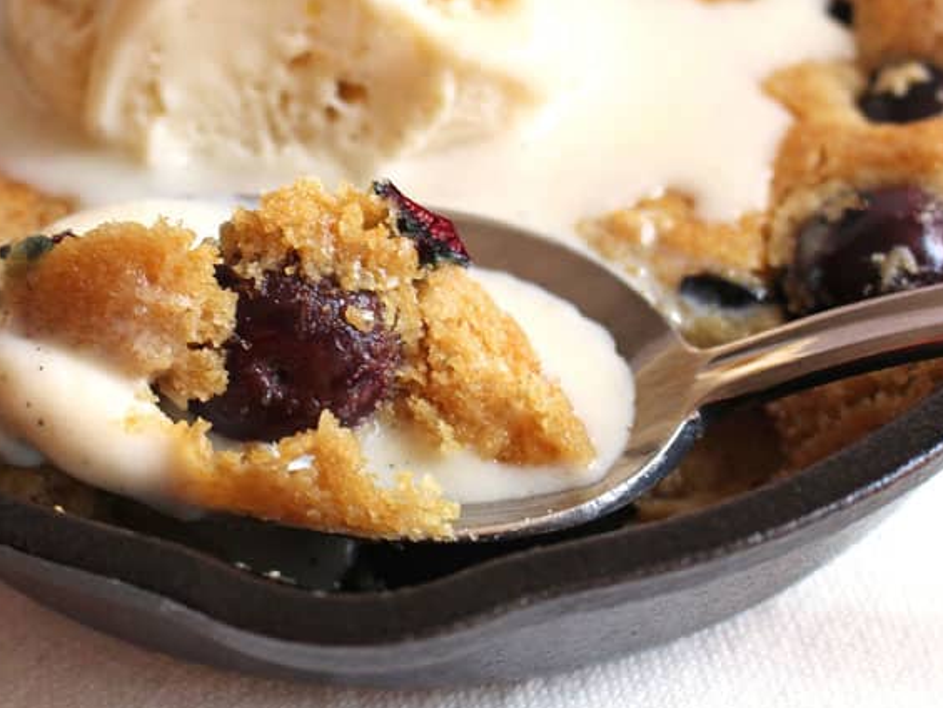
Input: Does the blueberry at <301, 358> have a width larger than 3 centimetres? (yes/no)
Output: no
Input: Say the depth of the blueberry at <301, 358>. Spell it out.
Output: twenty-one centimetres
